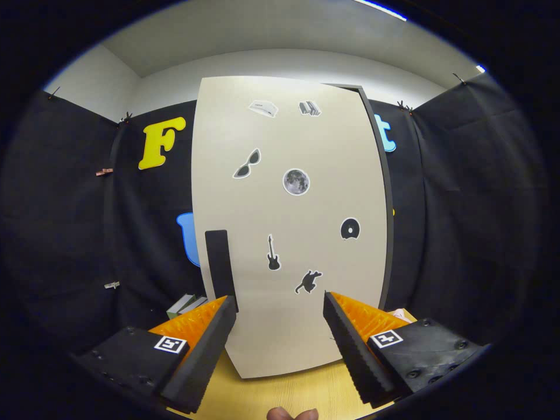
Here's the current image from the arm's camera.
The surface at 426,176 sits 90.1 centimeters from the camera.
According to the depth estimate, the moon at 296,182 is 31.1 centimeters from the camera.
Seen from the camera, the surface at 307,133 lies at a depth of 31.7 centimeters.
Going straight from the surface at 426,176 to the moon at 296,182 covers 106.8 centimeters.
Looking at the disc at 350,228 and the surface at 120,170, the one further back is the surface at 120,170.
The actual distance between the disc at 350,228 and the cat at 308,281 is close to 13.1 centimeters.
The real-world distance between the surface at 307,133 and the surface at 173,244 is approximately 80.3 centimeters.
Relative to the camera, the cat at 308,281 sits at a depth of 31.1 centimeters.
